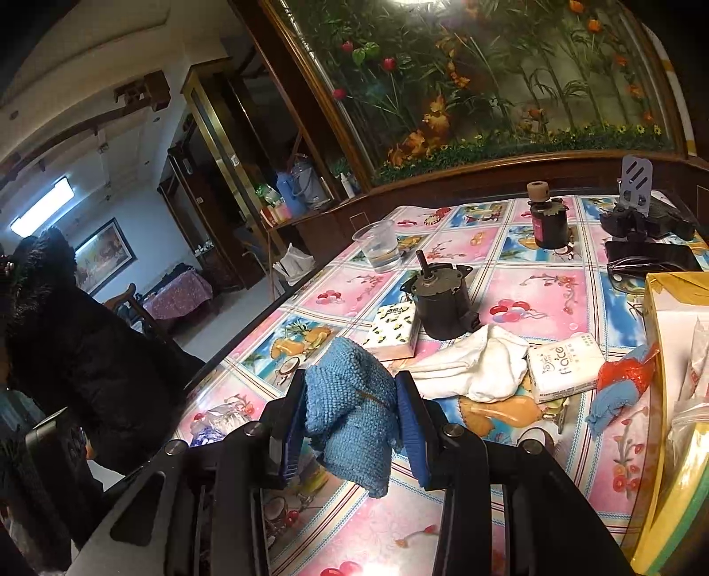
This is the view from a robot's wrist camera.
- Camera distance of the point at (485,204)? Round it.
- 55 cm
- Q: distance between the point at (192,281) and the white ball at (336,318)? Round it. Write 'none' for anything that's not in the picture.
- none
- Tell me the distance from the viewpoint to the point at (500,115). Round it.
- 88 cm
